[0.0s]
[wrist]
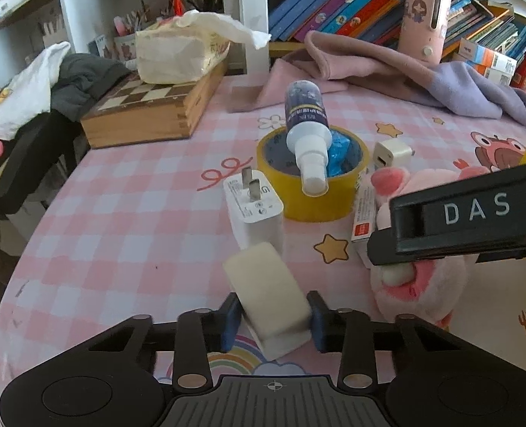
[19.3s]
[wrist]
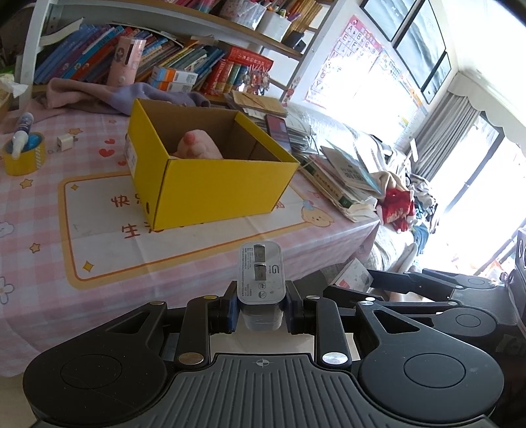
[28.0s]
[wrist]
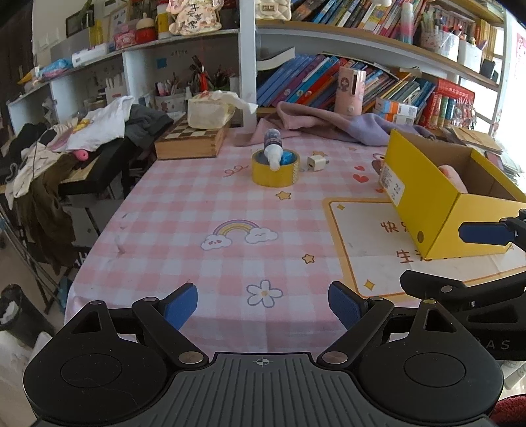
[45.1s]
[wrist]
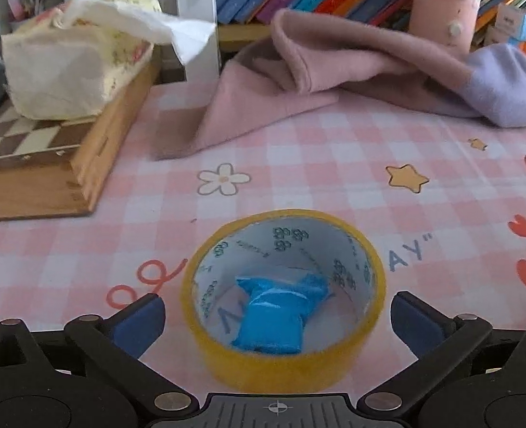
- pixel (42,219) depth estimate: 23.9 cm.
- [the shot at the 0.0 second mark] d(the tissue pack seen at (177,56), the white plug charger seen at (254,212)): 24.3 cm.
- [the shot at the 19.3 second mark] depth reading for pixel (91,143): 39.2 cm.
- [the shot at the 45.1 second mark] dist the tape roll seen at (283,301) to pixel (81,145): 16.9 cm.
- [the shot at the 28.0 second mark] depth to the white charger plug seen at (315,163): 47.3 cm.
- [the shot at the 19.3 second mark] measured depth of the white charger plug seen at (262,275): 13.2 cm.
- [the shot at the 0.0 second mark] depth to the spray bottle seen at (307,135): 19.0 cm.
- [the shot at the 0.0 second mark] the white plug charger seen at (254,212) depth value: 16.2 cm.
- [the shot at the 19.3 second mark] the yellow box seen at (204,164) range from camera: 29.2 cm.
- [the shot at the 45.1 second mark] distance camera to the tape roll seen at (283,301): 16.7 cm.
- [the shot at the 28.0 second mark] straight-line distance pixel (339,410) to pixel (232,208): 36.2 cm.
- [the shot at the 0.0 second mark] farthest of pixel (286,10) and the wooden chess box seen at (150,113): Pixel (286,10).
